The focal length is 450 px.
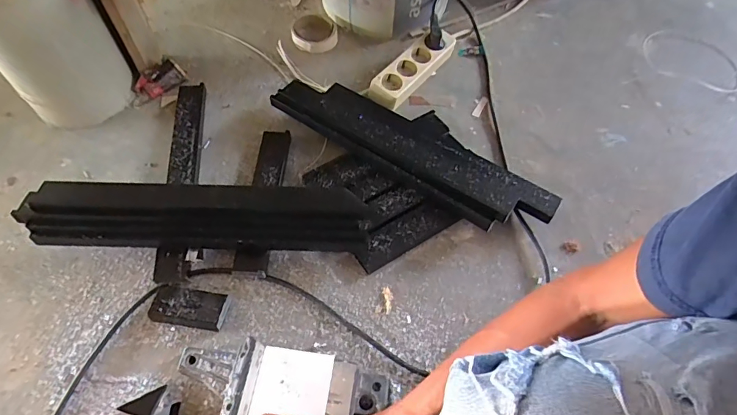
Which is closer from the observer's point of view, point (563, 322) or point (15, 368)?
point (563, 322)

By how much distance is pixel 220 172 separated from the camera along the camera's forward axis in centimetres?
71.3

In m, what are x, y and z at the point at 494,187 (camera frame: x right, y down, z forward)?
(0.184, -0.030, 0.657)

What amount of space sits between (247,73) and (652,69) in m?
0.747

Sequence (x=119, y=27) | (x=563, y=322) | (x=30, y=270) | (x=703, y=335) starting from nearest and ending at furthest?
1. (x=703, y=335)
2. (x=563, y=322)
3. (x=30, y=270)
4. (x=119, y=27)

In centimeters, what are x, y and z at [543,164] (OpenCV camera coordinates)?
(28.6, -7.0, 73.5)

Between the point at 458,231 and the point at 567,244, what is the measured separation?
0.157 m

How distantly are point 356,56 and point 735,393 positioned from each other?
78.1 centimetres

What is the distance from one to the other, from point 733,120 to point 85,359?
105.2 cm

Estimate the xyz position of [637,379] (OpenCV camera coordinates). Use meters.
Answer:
(0.130, 0.083, 0.219)

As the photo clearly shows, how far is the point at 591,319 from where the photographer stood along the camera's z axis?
1.217 ft

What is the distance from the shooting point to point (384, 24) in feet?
2.863

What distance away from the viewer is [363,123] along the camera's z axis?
712mm

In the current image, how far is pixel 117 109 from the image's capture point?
0.761m

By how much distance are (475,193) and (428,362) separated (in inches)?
9.48

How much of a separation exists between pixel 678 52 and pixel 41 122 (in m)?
1.158

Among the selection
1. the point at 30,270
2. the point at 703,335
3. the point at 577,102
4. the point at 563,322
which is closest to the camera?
the point at 703,335

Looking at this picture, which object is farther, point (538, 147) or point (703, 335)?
point (538, 147)

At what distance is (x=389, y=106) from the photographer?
765 mm

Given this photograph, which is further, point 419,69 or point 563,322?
point 419,69

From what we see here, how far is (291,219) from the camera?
593 mm

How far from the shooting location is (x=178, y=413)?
52.6 centimetres

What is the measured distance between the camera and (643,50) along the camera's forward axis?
0.852m
